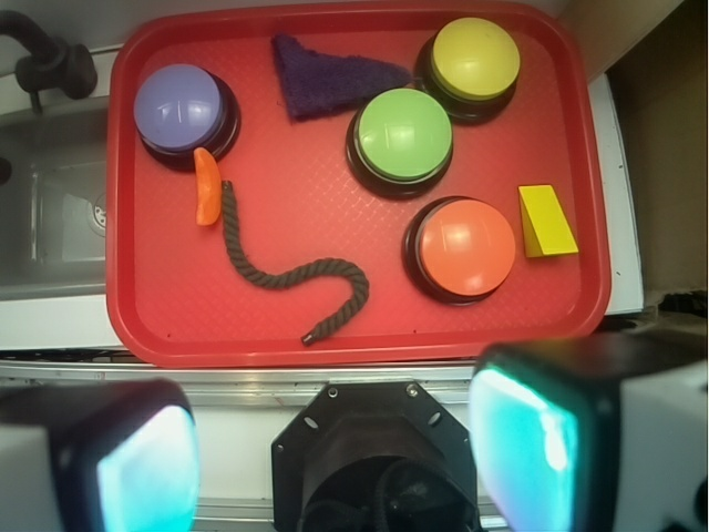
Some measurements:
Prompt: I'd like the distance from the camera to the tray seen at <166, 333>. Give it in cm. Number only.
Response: 29.2

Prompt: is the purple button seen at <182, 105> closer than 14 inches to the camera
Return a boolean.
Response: true

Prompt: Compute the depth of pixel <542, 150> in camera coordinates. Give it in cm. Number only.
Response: 30.5

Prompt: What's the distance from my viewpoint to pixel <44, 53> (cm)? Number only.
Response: 26.3

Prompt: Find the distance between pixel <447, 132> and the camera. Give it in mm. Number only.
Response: 269

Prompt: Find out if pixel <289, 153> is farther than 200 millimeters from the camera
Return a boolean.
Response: true

